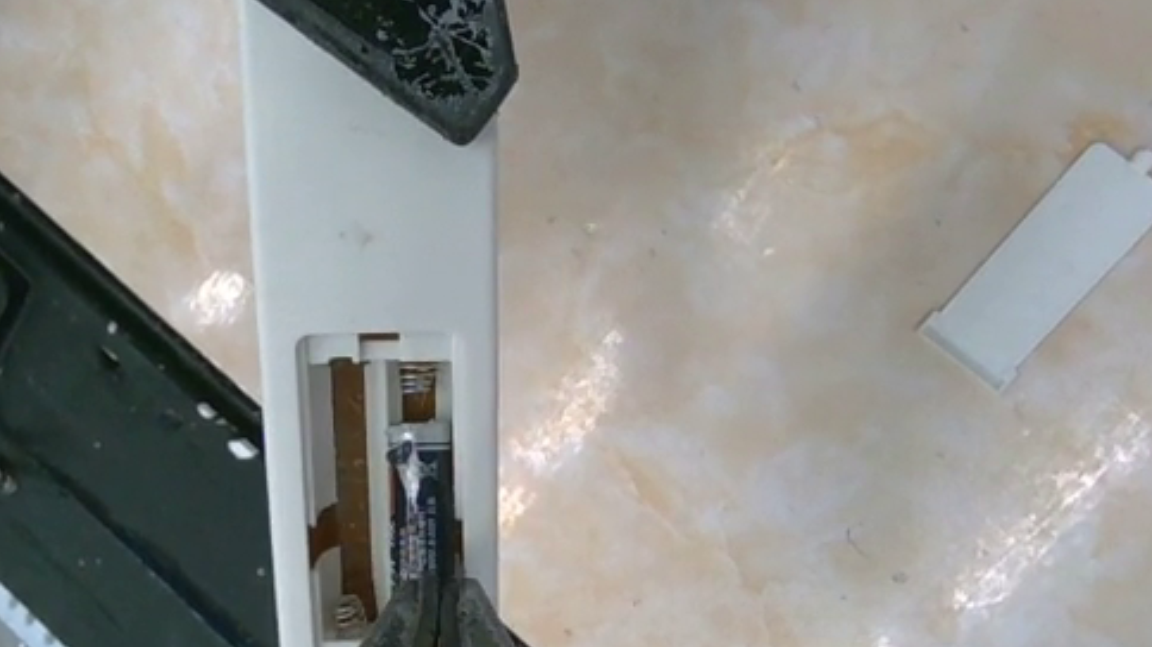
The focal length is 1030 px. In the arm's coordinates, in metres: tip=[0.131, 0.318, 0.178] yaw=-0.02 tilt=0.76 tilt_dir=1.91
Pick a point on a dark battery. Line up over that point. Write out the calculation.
Dark battery: pixel (420, 441)
Spot straight below the gripper: (632, 436)
Offset right in the picture ≈ -0.006 m
Offset up in the picture ≈ 0.021 m
Picture right, in the arm's axes = (cos(yaw), sin(yaw)) = (cos(-0.02), sin(-0.02)) = (1.000, -0.020)
Picture up, in the arm's axes = (-sin(yaw), cos(yaw)) = (0.020, 1.000)
Move = offset right × picture right + offset up × picture up = -0.006 × (1.000, -0.020) + 0.021 × (0.020, 1.000) = (-0.006, 0.021) m
New position = tip + move = (0.131, 0.318) + (-0.006, 0.021) = (0.125, 0.339) m
Distance to move = √((-0.006)² + 0.021²) = 0.022 m
Lined up before moving (within 0.02 m)? 0.022 ≥ 0.02, so no
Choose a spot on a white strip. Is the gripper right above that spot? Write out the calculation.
White strip: pixel (1107, 203)
Spot straight below the gripper: (632, 436)
Offset right in the picture ≈ 0.119 m
Offset up in the picture ≈ 0.065 m
Picture right, in the arm's axes = (cos(yaw), sin(yaw)) = (cos(-0.02), sin(-0.02)) = (1.000, -0.020)
Picture up, in the arm's axes = (-sin(yaw), cos(yaw)) = (0.020, 1.000)
Move = offset right × picture right + offset up × picture up = 0.119 × (1.000, -0.020) + 0.065 × (0.020, 1.000) = (0.120, 0.063) m
New position = tip + move = (0.131, 0.318) + (0.120, 0.063) = (0.251, 0.381) m
Distance to move = √(0.120² + 0.063²) = 0.136 m
Lined up (within 0.02 m)? 0.136 ≥ 0.02, so no
